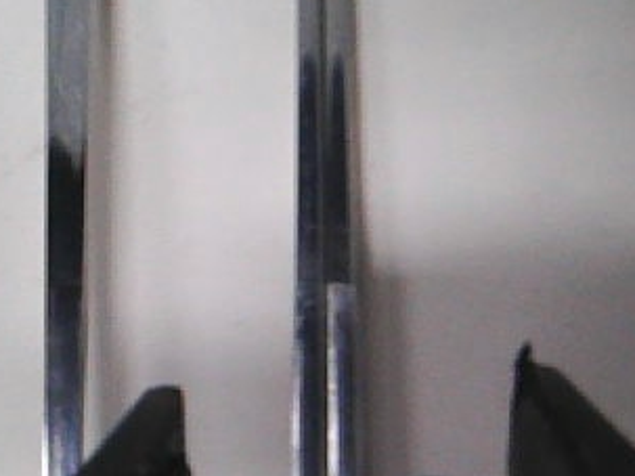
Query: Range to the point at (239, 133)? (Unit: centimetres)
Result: About 16.6 centimetres from the camera.
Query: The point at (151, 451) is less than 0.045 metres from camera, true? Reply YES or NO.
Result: NO
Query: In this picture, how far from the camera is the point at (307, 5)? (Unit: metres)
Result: Approximately 0.162 metres.
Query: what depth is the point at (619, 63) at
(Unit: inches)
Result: Somewhere near 6.1 inches.
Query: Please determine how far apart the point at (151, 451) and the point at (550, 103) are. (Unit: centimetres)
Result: About 8.8 centimetres, straight-line.
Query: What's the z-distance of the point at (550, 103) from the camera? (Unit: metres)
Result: About 0.157 metres from the camera.
